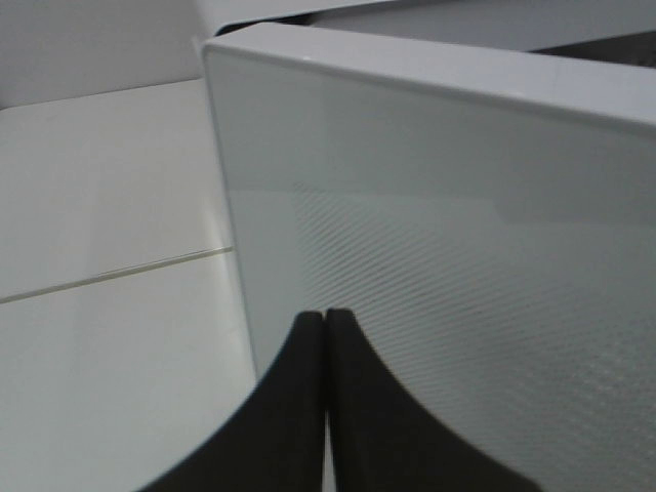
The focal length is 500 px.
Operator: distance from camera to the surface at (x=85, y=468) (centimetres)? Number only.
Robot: 32.1
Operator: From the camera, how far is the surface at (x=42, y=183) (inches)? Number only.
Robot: 26.7
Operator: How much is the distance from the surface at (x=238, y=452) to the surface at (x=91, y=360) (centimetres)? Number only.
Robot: 38.4
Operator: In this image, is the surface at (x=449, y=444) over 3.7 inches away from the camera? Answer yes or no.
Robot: No
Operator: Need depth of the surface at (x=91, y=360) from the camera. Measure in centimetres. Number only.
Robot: 40.1
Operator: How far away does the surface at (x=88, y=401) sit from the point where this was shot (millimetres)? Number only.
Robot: 366
